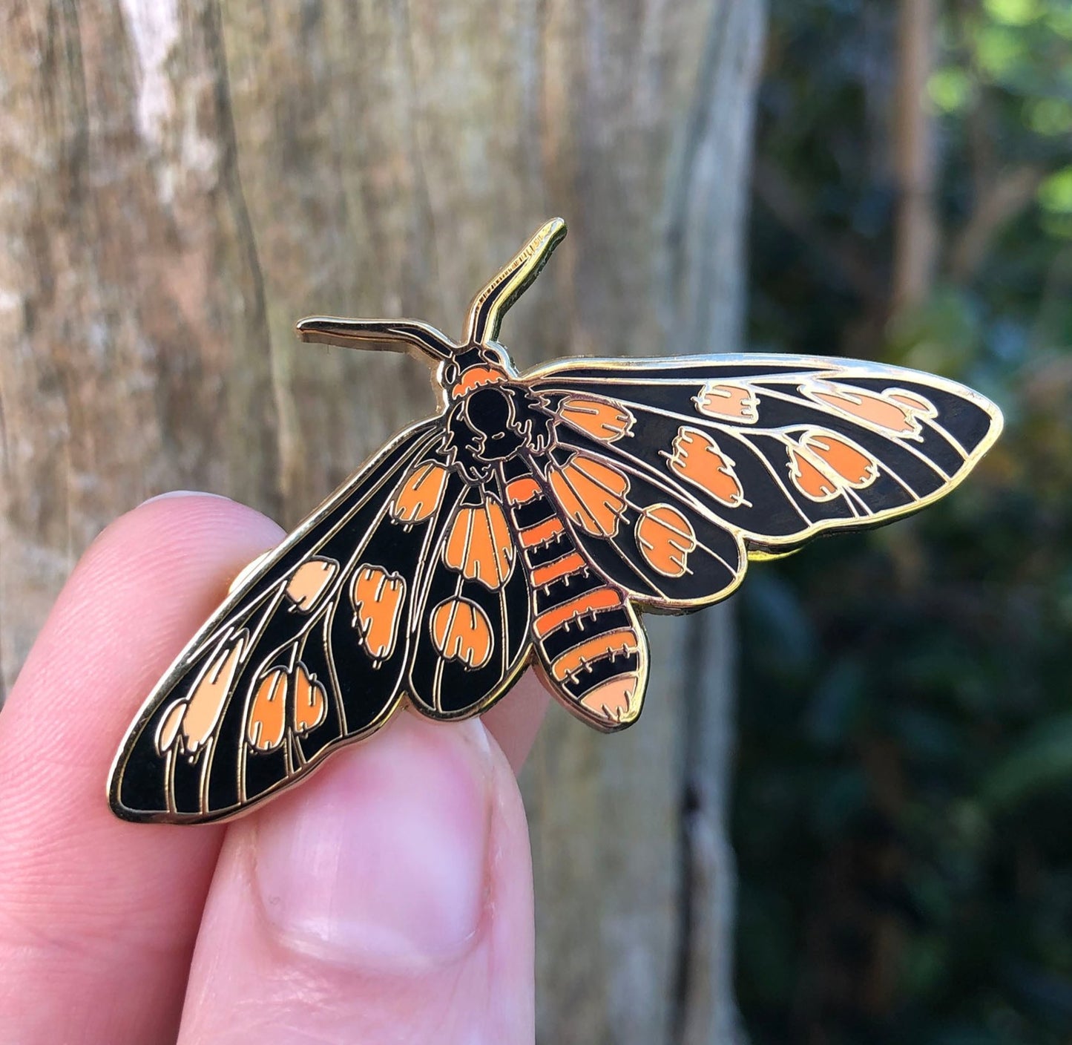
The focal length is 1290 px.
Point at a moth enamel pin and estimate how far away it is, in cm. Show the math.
Pixel: (527, 541)
Opposite edges: (122, 747), (944, 380)
Size in the image = sqrt((944 - 122)**2 + (747 - 380)**2) = 900 px
Physical size ~ 5.1 cm
Distance from the camera = focal length * physical size / size in the image = 1290 * 5.1 / 900 = 7.3 cm
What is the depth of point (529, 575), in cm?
7.3
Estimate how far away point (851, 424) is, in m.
0.073
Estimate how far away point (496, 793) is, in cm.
7.4
